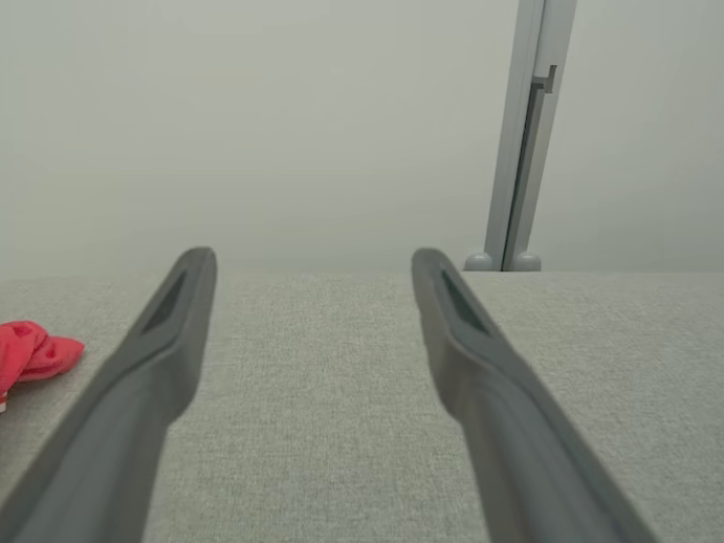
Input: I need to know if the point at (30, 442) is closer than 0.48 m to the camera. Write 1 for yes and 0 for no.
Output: 1
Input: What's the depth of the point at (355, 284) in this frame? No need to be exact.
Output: 0.42 m
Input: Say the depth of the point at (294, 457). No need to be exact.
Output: 0.26 m
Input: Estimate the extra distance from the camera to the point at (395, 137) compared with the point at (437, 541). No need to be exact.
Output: 0.43 m
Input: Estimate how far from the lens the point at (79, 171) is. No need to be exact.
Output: 0.65 m
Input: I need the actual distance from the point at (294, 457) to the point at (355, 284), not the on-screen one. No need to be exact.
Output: 0.19 m
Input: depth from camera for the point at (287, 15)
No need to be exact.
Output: 0.58 m
